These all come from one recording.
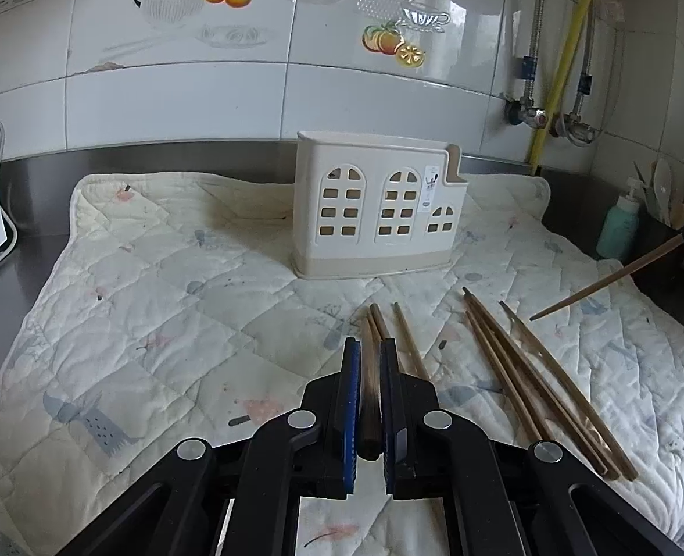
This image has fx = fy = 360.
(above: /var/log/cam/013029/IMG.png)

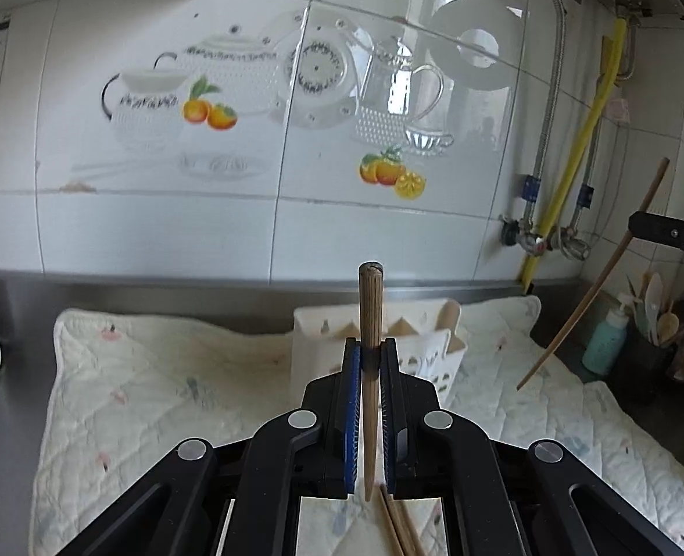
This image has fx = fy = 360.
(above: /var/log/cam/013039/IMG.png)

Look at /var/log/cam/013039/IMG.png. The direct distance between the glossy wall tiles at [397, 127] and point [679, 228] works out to 359 mm.
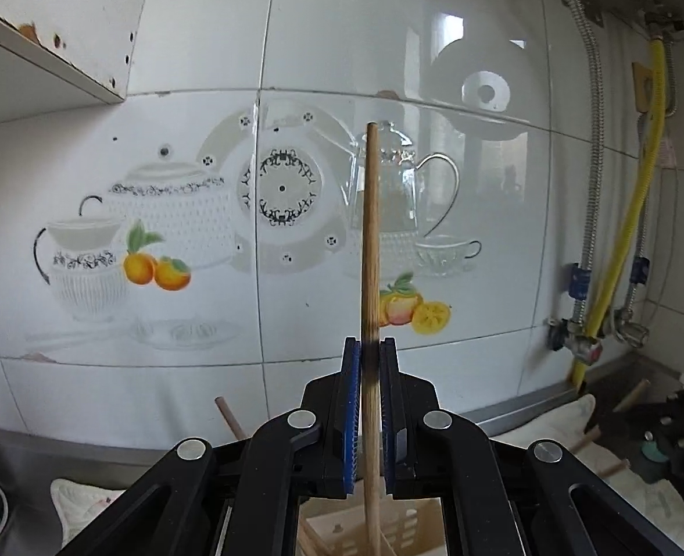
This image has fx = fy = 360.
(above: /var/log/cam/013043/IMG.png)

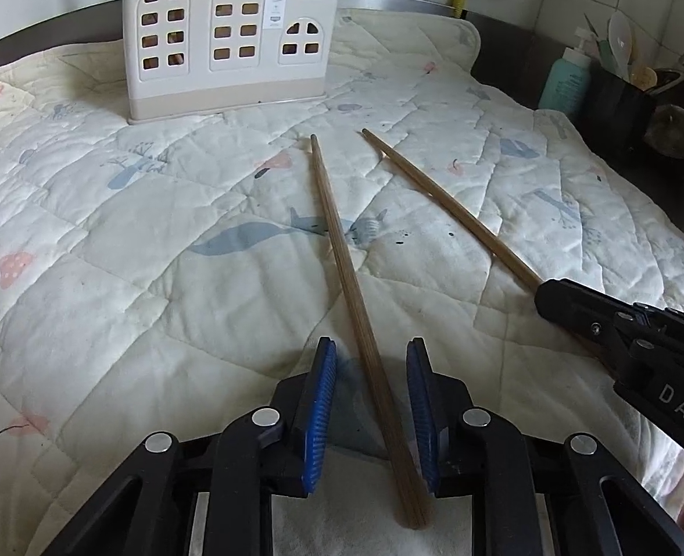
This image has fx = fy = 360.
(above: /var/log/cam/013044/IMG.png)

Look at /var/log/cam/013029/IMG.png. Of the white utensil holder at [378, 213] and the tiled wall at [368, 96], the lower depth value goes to the white utensil holder.
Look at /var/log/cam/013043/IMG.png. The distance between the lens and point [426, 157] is 326 mm.
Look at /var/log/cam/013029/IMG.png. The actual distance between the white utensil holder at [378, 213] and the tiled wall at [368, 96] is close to 225 mm.
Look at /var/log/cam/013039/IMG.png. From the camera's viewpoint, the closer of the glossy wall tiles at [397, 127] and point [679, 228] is point [679, 228].
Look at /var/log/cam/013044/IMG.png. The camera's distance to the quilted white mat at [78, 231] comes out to 159 mm.
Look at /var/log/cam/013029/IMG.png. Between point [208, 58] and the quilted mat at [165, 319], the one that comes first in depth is the quilted mat at [165, 319].
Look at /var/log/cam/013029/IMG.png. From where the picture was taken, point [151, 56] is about 361 mm away.
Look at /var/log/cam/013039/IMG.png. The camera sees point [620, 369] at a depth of 508 mm.
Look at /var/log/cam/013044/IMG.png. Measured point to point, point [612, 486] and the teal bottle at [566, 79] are 558 mm apart.
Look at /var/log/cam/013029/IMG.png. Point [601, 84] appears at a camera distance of 529 mm.
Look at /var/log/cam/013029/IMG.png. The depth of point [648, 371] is 261 mm.
